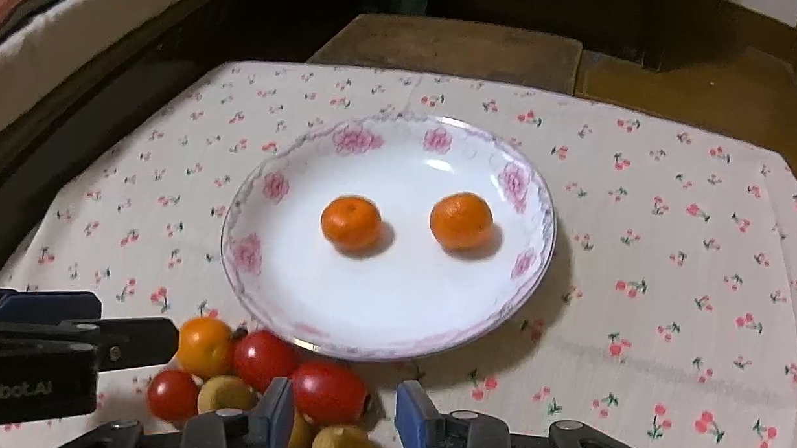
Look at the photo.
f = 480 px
Panning which way, right or left, would bring the cherry-print cloth at (679, 324) through the centre of the view before it exits? Return JSON. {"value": "right"}
If one sentence says the cherry-print cloth at (679, 324) is not left of centre and another says the cherry-print cloth at (679, 324) is not right of centre, which sentence is wrong, the second or the first? Return JSON. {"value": "the second"}
